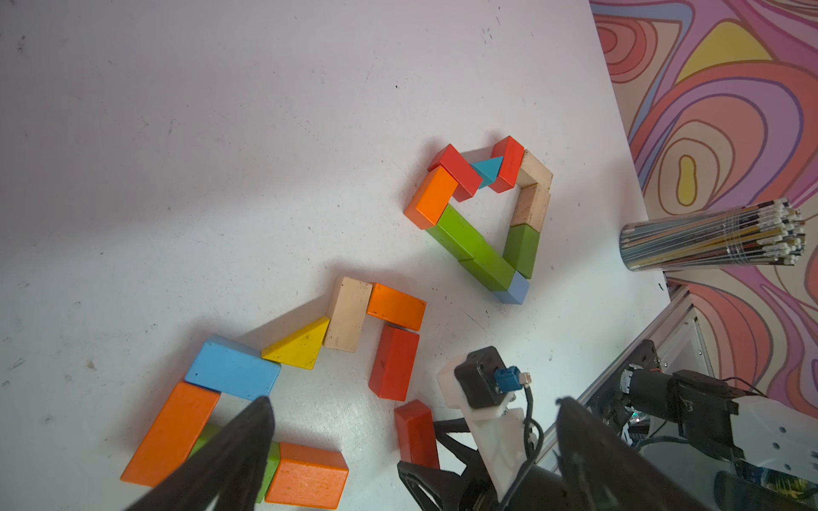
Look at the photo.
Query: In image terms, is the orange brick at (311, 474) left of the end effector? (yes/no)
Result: Yes
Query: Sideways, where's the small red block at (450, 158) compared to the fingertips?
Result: Approximately 4.5 cm to the right.
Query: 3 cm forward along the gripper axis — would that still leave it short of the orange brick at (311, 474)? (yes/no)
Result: Yes
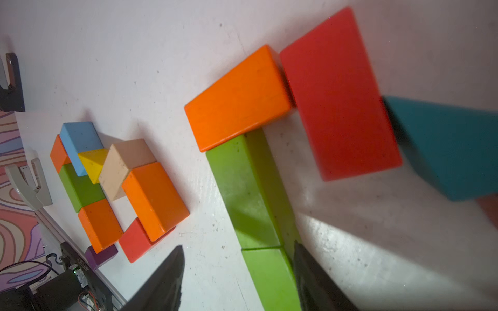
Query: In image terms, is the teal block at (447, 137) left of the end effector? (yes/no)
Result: No
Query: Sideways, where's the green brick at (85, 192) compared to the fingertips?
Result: Approximately 22.4 cm to the left.
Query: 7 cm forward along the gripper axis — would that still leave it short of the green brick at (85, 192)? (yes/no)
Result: Yes
